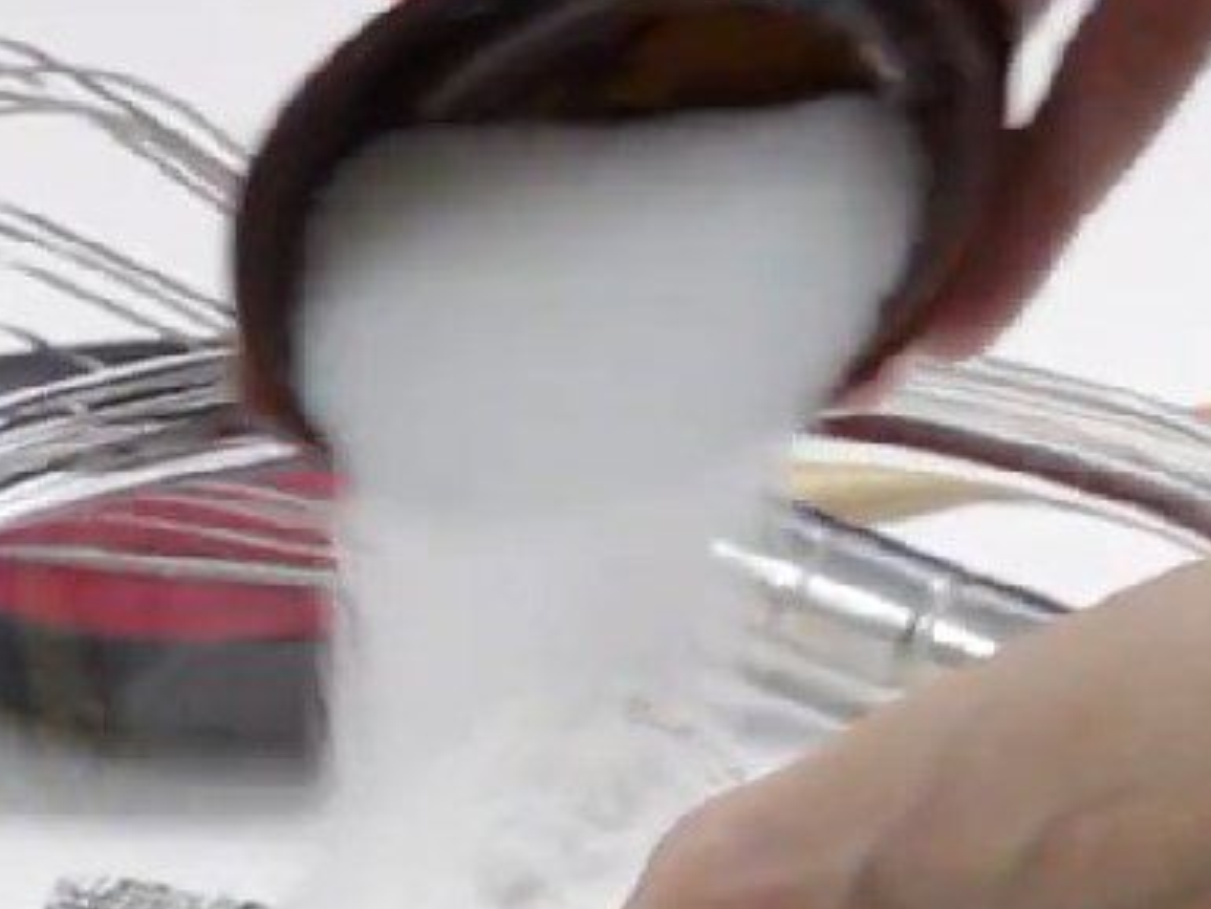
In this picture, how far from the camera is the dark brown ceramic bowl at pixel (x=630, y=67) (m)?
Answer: 0.820 meters
